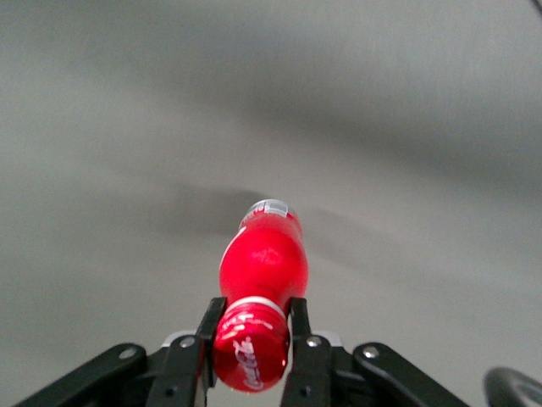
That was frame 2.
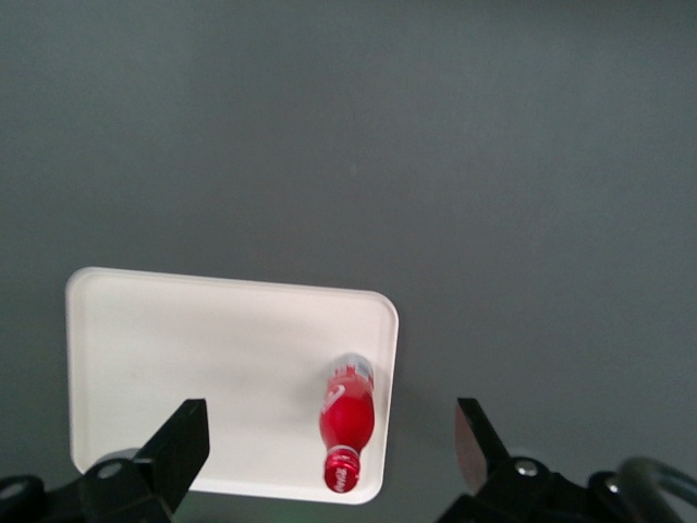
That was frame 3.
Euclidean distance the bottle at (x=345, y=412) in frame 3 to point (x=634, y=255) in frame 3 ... 367 mm.
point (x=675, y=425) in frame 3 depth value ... 501 mm.
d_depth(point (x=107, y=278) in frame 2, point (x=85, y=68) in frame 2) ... 51 mm.
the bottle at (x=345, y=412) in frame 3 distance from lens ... 382 mm.
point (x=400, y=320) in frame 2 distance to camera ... 378 mm.
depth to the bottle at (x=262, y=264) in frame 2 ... 159 mm.
